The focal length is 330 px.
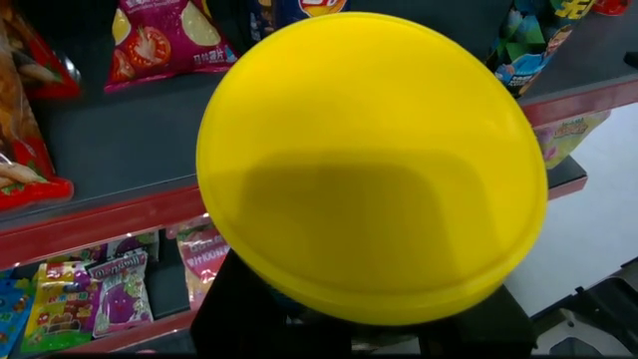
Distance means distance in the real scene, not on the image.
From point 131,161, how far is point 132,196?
0.047m

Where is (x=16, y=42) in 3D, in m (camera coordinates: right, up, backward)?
(-0.323, 0.151, -0.348)

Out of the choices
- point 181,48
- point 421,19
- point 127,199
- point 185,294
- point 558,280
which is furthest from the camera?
point 558,280

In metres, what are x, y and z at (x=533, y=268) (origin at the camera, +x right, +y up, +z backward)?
(0.873, -0.346, -1.330)

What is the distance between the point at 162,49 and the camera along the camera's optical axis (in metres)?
0.371

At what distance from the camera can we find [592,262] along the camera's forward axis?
1365 millimetres

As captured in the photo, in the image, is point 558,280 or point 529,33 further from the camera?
point 558,280

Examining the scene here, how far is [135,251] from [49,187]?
428mm

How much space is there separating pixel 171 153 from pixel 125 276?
0.433 m

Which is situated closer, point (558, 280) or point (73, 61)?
point (73, 61)

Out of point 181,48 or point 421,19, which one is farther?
point 421,19

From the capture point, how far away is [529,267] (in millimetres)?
1330

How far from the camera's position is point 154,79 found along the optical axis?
0.405 meters

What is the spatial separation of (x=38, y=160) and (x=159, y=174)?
105 millimetres

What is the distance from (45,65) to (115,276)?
0.421m

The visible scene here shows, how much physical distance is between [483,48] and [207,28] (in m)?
0.392

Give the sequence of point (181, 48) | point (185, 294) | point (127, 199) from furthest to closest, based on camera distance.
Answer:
point (185, 294) > point (181, 48) > point (127, 199)

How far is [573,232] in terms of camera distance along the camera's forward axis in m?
1.441

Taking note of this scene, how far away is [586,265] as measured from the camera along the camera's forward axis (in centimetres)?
135.6

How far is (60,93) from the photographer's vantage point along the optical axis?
385 millimetres

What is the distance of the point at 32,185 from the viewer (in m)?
0.288

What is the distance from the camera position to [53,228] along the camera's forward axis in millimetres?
291

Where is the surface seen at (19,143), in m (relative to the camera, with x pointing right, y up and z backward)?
(-0.269, 0.037, -0.292)
